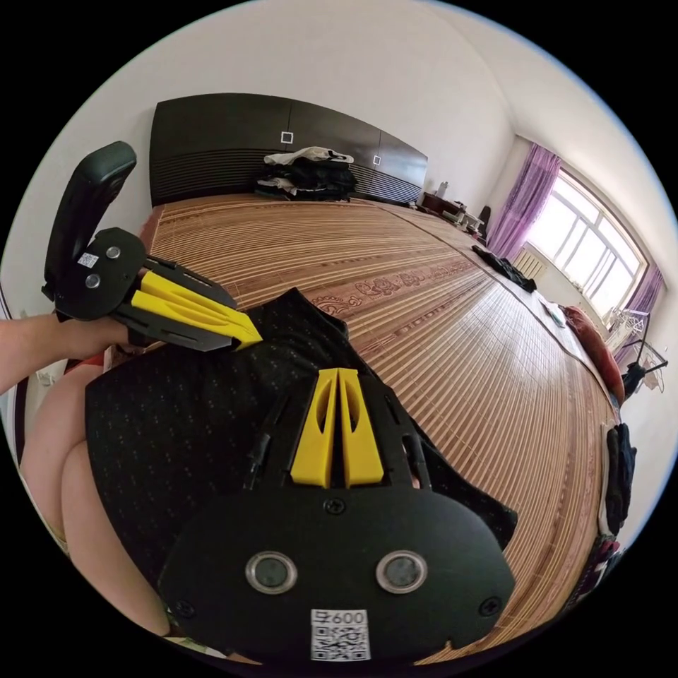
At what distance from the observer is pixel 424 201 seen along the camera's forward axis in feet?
6.051

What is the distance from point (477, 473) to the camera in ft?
0.595

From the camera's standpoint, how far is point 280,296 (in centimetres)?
27.8

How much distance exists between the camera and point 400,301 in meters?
0.366

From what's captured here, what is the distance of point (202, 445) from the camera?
13.5cm

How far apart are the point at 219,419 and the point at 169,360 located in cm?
9.9

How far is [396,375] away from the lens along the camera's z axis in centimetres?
25.3

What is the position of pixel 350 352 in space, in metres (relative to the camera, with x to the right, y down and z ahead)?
(0.018, 0.008, 0.229)

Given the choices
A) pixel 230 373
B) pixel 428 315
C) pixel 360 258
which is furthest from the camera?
pixel 360 258

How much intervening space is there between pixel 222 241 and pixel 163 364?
345mm

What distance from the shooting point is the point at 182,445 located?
0.426ft

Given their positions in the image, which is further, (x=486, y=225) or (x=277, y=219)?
(x=486, y=225)

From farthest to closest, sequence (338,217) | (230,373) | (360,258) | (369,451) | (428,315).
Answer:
(338,217) > (360,258) > (428,315) > (230,373) > (369,451)

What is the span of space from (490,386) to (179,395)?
440mm

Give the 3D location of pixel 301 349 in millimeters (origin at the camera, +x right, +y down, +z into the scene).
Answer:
(-38, 4, 222)

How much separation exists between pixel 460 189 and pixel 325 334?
11.513ft

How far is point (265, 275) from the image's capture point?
0.329m

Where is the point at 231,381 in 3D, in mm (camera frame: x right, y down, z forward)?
(-103, 36, 179)

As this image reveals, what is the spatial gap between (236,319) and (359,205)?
0.998m

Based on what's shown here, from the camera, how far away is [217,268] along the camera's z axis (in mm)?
316

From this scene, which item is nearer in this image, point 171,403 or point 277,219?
point 171,403

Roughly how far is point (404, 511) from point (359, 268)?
0.433m

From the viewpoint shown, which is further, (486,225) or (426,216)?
(486,225)
